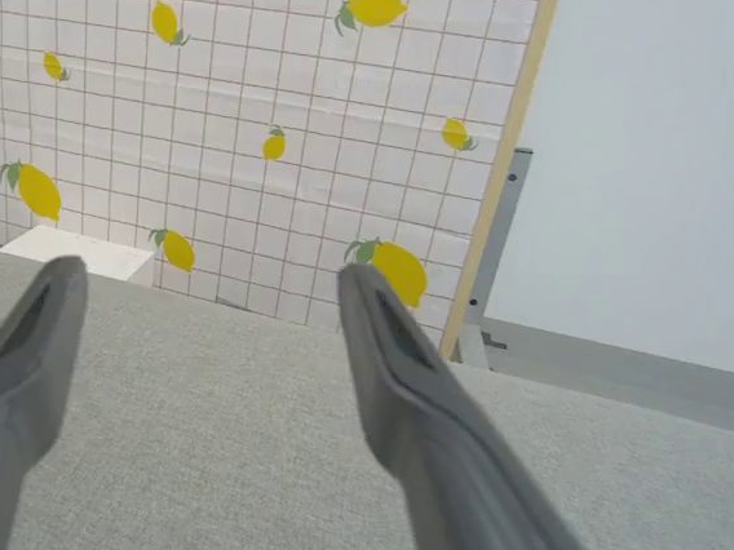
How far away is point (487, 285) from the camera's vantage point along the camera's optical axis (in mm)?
1152

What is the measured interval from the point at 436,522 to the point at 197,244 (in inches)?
37.40

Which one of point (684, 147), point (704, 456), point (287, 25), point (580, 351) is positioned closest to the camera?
point (704, 456)

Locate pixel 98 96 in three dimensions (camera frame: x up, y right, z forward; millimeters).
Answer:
(271, -398, 894)

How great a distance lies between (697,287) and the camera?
1.15 meters

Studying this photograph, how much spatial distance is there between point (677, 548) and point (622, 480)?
1.73 inches

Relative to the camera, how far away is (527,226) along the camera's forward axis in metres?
1.13

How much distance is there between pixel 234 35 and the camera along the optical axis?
2.773 feet

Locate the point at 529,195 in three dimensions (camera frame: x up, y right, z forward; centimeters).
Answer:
(12.8, 24.7, 110.3)

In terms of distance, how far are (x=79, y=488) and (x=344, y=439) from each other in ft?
0.47

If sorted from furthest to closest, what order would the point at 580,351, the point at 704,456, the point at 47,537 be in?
the point at 580,351 > the point at 704,456 > the point at 47,537

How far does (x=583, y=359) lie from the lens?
1.22 meters

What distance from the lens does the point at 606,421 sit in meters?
0.45

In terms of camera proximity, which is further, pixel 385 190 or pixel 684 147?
pixel 684 147

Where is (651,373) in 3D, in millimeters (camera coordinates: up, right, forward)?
(-157, 450, 1216)

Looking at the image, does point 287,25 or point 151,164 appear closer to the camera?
point 287,25

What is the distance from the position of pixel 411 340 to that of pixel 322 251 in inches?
34.62

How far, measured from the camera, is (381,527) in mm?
309

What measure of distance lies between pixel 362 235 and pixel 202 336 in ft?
1.82

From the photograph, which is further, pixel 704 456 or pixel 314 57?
pixel 314 57

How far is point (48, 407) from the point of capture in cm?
8.2

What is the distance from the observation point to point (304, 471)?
326 millimetres

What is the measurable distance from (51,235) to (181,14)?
421 mm
